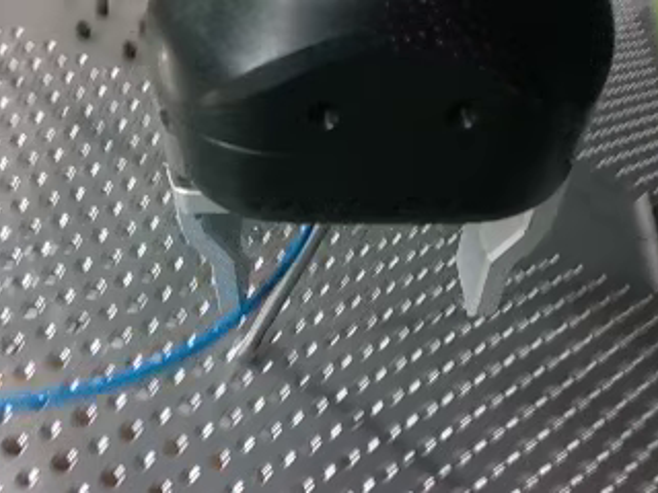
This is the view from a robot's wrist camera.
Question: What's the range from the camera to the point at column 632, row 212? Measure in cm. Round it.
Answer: 52 cm

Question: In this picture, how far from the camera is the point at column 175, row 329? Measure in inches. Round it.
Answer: 12 in

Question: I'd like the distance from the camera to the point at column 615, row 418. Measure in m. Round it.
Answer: 0.38 m

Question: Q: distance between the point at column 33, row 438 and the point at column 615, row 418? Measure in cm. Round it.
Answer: 32 cm

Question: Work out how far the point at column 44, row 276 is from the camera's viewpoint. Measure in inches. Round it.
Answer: 11 in

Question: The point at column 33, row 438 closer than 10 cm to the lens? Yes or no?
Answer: No

